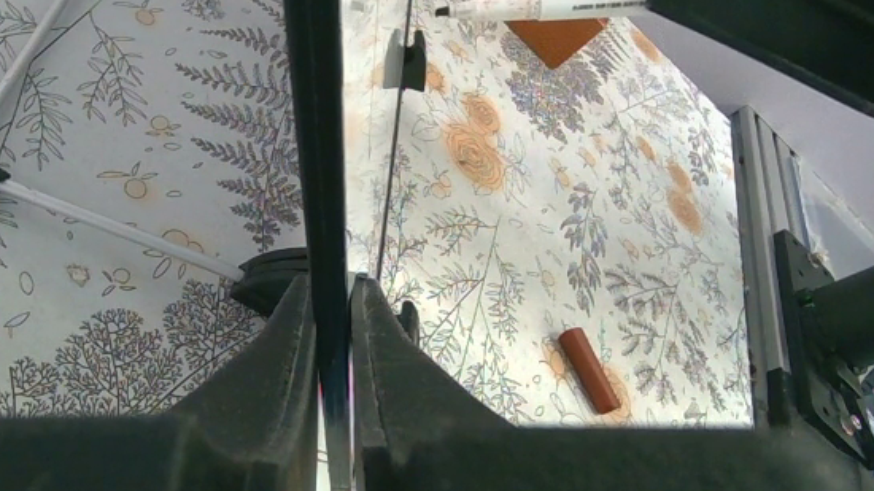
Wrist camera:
Prompt: The marker — how far ahead of the fingertips along the approach axis?
A: 6.2 inches
B: 4.2 inches
Response: B: 4.2 inches

Prompt: Tell me which way, left or right, the TCP should go for the marker.
A: left
B: right
Response: B: right

